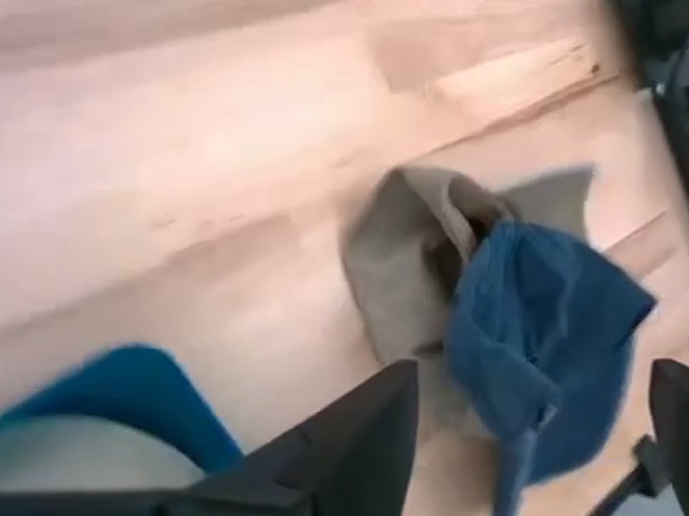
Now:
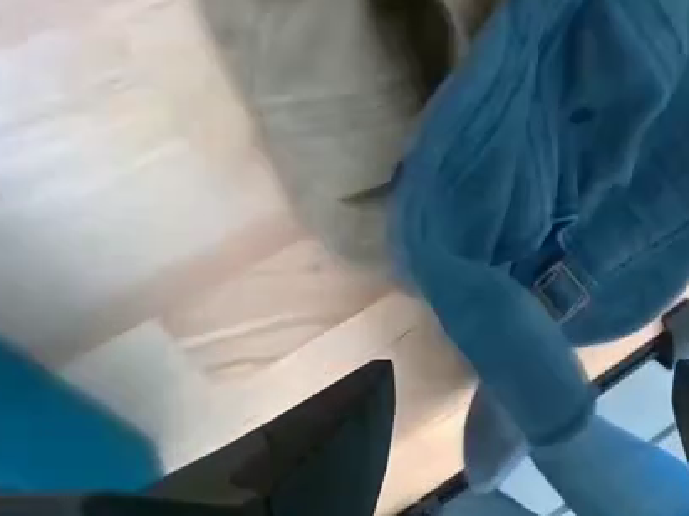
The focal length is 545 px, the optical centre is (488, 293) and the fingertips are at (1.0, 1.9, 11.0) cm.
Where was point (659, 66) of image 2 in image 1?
[561, 267]
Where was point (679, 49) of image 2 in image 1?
[570, 260]
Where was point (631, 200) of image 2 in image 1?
[567, 345]
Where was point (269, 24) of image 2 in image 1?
[375, 266]
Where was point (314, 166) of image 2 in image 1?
[397, 334]
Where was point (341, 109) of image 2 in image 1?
[411, 303]
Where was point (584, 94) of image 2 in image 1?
[528, 289]
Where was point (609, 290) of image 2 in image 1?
[570, 417]
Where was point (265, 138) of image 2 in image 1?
[370, 328]
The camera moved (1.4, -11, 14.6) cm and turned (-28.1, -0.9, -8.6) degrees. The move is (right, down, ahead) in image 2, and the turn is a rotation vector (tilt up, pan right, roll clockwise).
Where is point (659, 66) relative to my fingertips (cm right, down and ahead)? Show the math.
In image 1: (561, 267)
Lens distortion: small
Corrected for the turn = (561, 267) rotated by (28.1, 0.9, 8.6) degrees = (608, -17)
Shift in y = -17 - 66 = -83 px
Pixels from centre = -17 - 293 = -310 px
Depth = (focal length * move down - pixels from centre * move ahead) / shift = (545 * (-11) - (-310) * 14.6) / (-83) = (-5995 - (-4526)) / (-83) = -1469 / (-83) = 17.7 cm
Right of the camera = (x - centre x) * depth / focal length = (659 - 488) * 17.7 / 545 = 5.6 cm
Down from the camera = (y - centre y) * depth / focal length = (66 - 293) * 17.7 / 545 = -7.4 cm
From the fingertips = (right, down, depth) - fingertips = (5.6, -7.4, 17.7) - (1.0, 1.9, 11.0) = (4.6, -9.3, 6.7) cm
Between the fingers? no
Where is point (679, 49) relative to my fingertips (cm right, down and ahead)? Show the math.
In image 1: (570, 260)
Lens distortion: small
Corrected for the turn = (570, 260) rotated by (28.1, 0.9, 8.6) degrees = (620, -24)
Shift in y = -24 - 49 = -73 px
Pixels from centre = -24 - 293 = -317 px
Depth = (focal length * move down - pixels from centre * move ahead) / shift = (545 * (-11) - (-317) * 14.6) / (-73) = (-5995 - (-4628.2)) / (-73) = -1366.8 / (-73) = 18.7 cm
Right of the camera = (x - centre x) * depth / focal length = (679 - 488) * 18.7 / 545 = 6.6 cm
Down from the camera = (y - centre y) * depth / focal length = (49 - 293) * 18.7 / 545 = -8.4 cm
From the fingertips = (right, down, depth) - fingertips = (6.6, -8.4, 18.7) - (1.0, 1.9, 11.0) = (5.6, -10.3, 7.7) cm
Between the fingers? no
